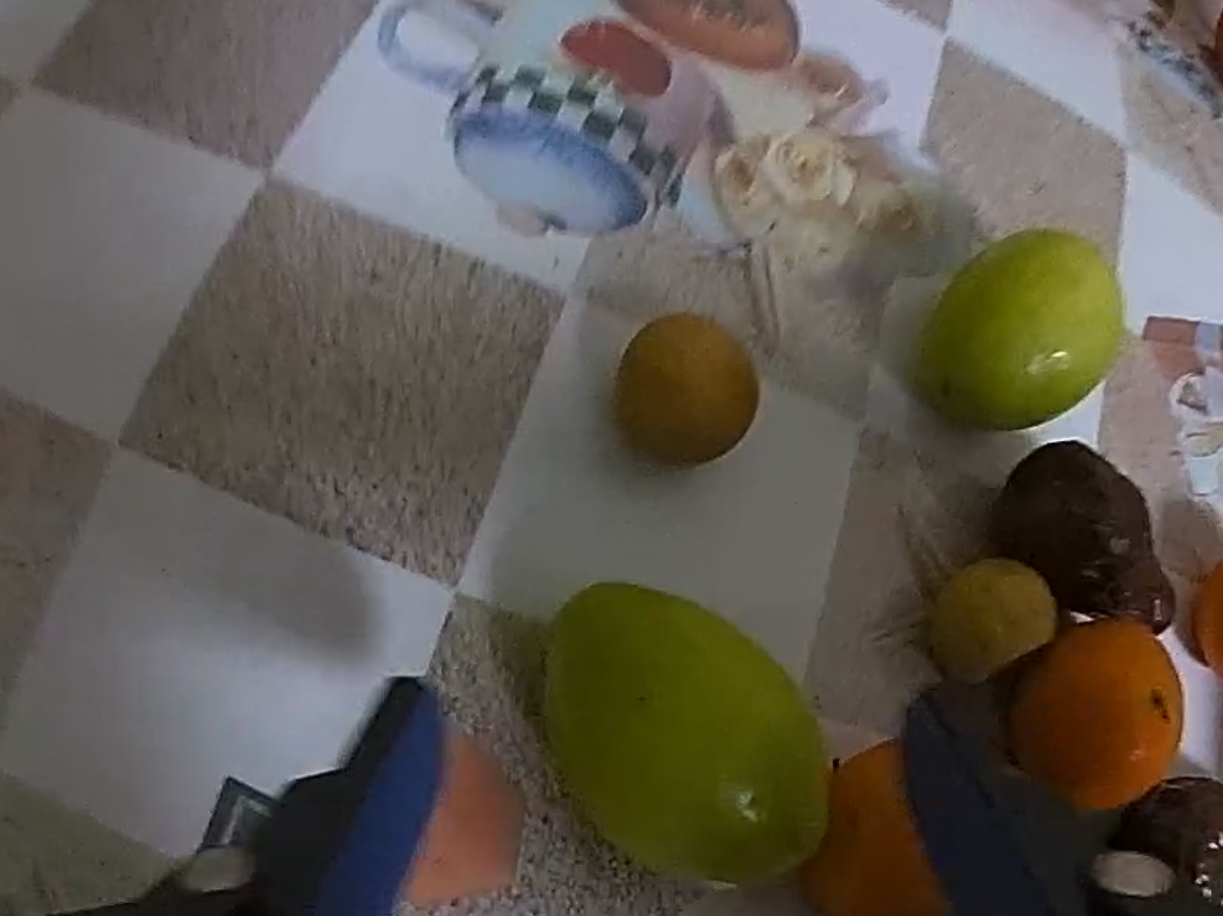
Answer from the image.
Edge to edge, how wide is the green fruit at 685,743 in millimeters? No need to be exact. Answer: About 43 mm.
